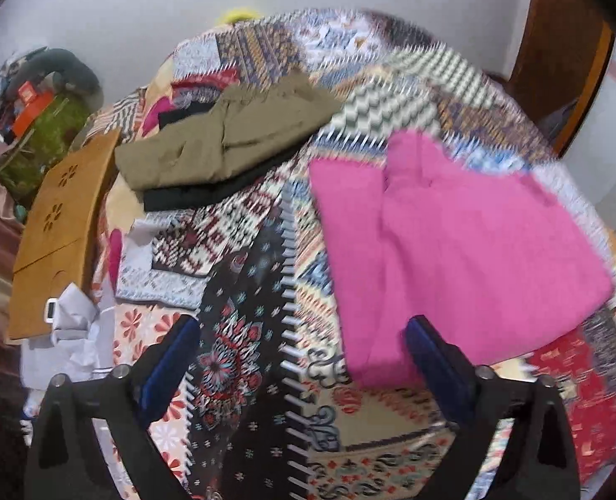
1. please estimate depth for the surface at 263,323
18 centimetres
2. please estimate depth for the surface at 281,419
12 centimetres
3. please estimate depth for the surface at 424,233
15 centimetres
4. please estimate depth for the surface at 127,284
25 centimetres
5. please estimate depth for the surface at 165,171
31 centimetres
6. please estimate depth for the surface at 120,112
58 centimetres
